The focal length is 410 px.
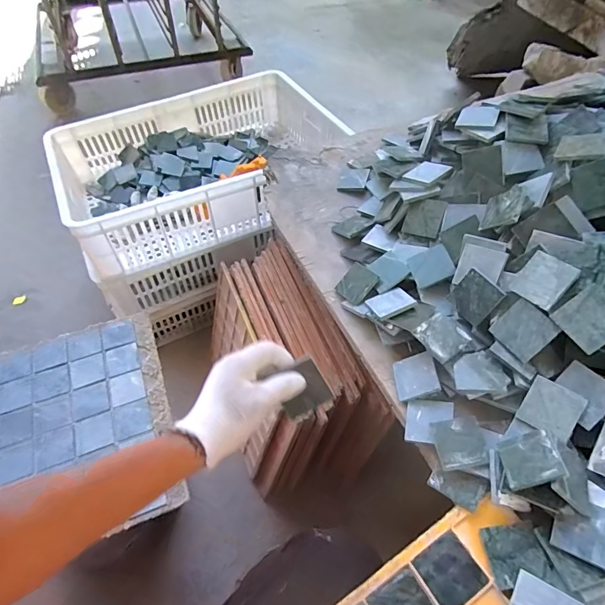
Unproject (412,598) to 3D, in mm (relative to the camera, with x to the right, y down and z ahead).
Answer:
(98, 263, 365)

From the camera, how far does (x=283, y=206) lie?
0.677m

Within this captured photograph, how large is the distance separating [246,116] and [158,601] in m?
1.125

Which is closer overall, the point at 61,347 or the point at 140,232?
the point at 61,347

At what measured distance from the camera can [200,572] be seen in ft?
2.566

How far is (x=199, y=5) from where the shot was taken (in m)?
1.841

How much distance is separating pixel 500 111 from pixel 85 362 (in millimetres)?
697

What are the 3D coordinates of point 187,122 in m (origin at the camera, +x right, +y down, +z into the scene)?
(-0.291, -0.454, 1.036)

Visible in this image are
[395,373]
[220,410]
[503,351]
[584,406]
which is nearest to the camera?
[220,410]

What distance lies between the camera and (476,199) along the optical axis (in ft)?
1.695

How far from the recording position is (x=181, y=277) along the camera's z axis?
95.4 cm

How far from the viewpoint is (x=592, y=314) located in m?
0.389

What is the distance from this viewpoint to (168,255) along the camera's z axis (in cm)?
87.1

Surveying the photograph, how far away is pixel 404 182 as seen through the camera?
1.872ft

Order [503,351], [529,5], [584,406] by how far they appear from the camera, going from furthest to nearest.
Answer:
1. [529,5]
2. [503,351]
3. [584,406]

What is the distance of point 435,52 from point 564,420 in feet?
7.265

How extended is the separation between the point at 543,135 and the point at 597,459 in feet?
1.213

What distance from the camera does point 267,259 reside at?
2.630 feet

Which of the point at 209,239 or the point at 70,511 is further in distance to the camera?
the point at 209,239

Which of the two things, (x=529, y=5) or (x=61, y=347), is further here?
(x=529, y=5)

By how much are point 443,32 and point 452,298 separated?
7.669 feet

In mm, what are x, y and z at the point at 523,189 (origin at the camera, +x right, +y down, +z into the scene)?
(251, -128, 466)

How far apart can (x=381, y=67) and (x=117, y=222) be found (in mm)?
1768
